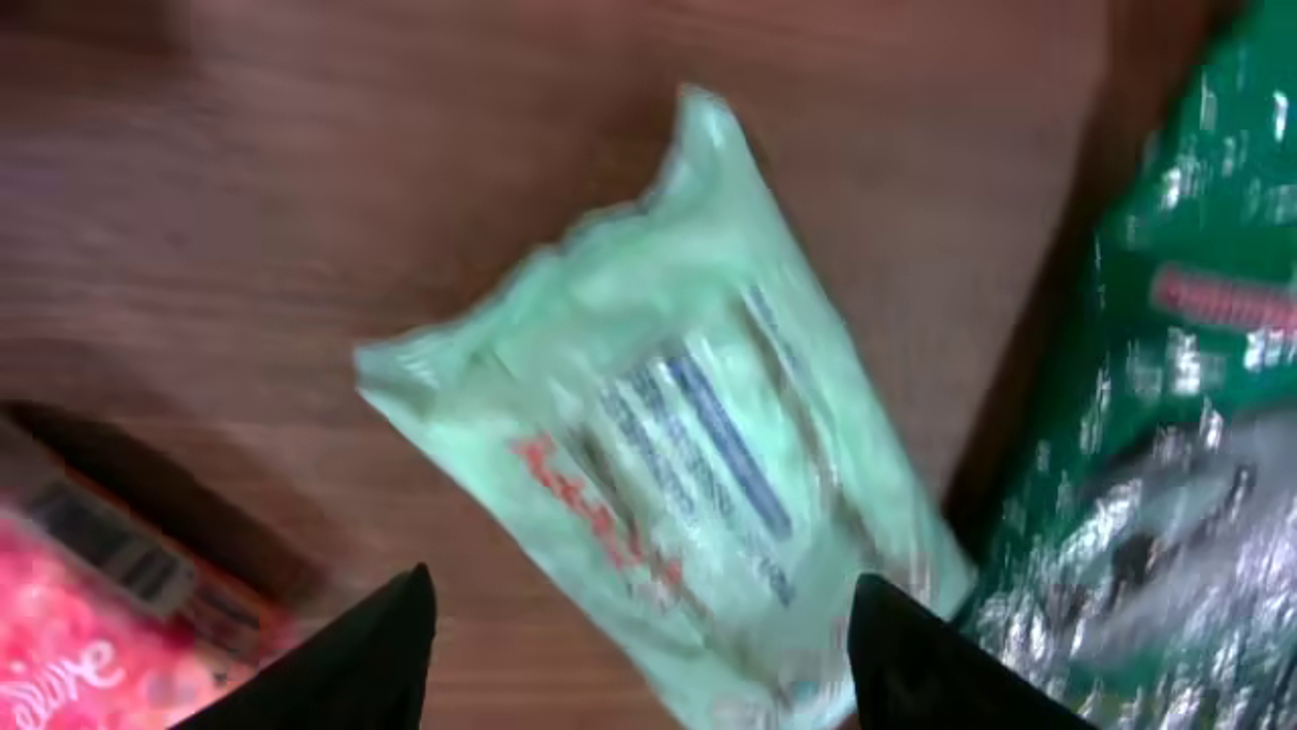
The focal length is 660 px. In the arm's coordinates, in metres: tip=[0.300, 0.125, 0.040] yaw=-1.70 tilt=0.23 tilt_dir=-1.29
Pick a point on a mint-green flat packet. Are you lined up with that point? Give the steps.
Mint-green flat packet: at (669, 447)
Where the gripper would land: (611, 503)
Gap right in the picture: about 0.011 m
Gap up in the picture: about 0.010 m
Picture right, in the arm's axes = (cos(yaw), sin(yaw)) = (cos(-1.70), sin(-1.70)) = (-0.129, -0.992)
Picture up, in the arm's axes = (-sin(yaw), cos(yaw)) = (0.992, -0.129)
Move = gap right * picture right + gap up * picture up = 0.011 * (-0.129, -0.992) + 0.010 * (0.992, -0.129) = (0.009, -0.012) m
Goal = tip + move = (0.300, 0.125) + (0.009, -0.012) = (0.309, 0.113) m
Length of the move = sqrt(0.009^2 + (-0.012)^2) = 0.015 m
Lined up (within 0.02 m)? 0.015 < 0.02, so yes
